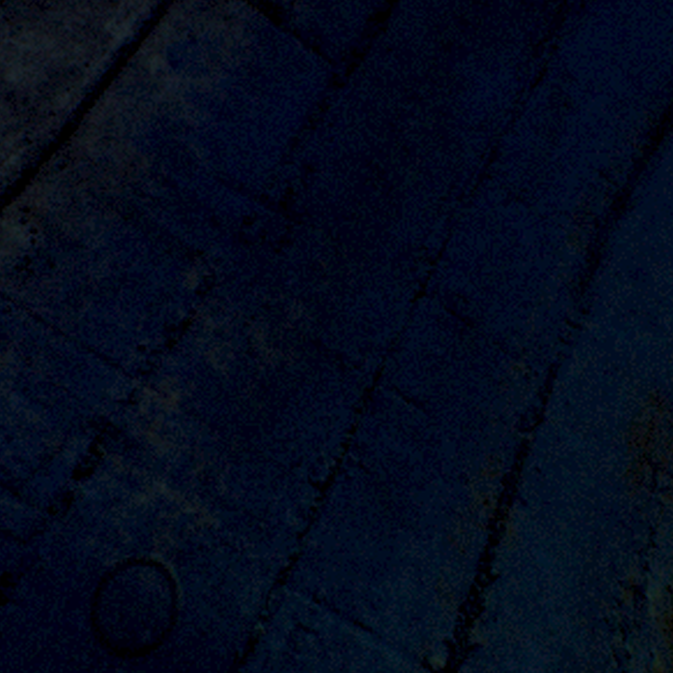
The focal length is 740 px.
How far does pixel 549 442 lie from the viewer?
1437 mm

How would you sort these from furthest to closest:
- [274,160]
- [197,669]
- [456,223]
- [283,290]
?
[456,223] > [274,160] > [283,290] > [197,669]

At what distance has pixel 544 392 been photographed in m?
1.47

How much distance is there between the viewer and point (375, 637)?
3.63ft

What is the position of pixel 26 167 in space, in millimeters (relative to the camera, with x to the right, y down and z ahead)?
(-510, -270, 1210)

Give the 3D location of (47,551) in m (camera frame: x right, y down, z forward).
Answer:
(-0.40, 0.30, 0.95)

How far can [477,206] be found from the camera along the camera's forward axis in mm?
1560

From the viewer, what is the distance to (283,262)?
1.35 meters

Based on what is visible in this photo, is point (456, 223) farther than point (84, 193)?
Yes

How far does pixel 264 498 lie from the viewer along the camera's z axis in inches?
44.5

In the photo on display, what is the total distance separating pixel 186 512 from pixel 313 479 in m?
0.22

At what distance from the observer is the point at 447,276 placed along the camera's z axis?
148cm

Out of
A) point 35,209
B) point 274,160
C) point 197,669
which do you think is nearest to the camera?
point 197,669

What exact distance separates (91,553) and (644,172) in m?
1.40

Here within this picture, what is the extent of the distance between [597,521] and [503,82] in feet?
3.00

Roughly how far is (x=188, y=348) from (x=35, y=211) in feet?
1.07

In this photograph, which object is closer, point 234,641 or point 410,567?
point 234,641

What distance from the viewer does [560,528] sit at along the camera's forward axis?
1.36 meters

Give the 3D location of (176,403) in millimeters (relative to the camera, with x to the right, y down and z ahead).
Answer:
(-253, 109, 1138)

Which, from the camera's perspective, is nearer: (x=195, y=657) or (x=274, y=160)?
(x=195, y=657)

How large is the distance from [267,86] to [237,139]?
0.14 meters

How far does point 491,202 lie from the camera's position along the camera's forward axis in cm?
158

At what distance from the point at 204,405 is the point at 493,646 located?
2.02 feet
